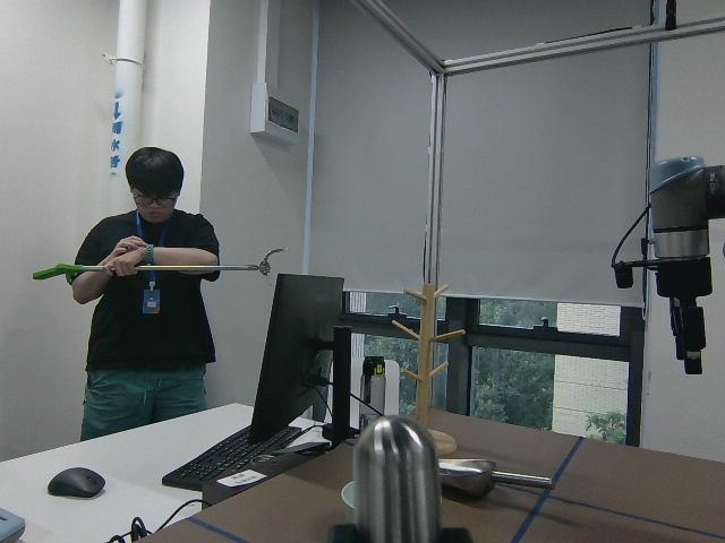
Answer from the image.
Please compute the straight-line distance between pixel (636, 97) and pixel (431, 303). Give it in m.
1.73 m
Which is the more faraway one, pixel (431, 303) or pixel (192, 65)?
Pixel (192, 65)
distance from camera to pixel (504, 179)? Give it in m.
2.51 m
